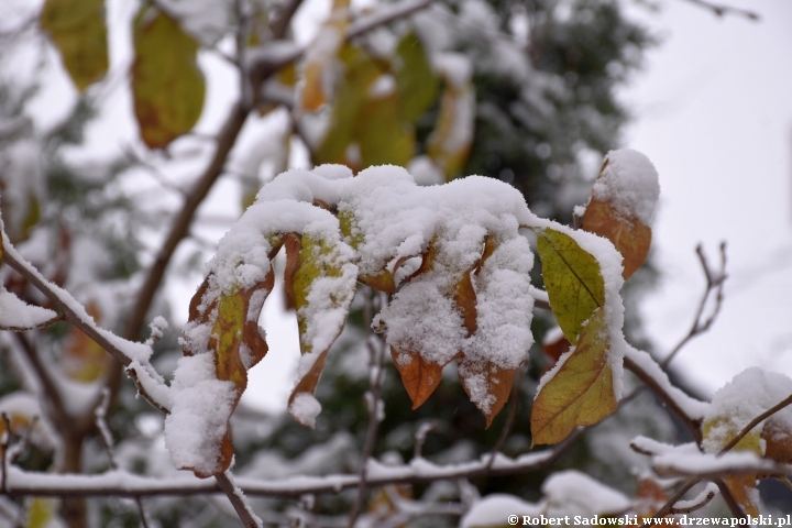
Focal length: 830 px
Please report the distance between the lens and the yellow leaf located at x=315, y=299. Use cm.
~35.3 cm

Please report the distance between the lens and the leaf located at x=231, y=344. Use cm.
~35.6 cm

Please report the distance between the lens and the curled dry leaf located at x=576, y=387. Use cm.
~39.4 cm

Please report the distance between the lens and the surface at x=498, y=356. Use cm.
~37.2 cm

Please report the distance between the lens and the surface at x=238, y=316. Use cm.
~35.8 cm

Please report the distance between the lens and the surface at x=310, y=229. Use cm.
~37.0 cm

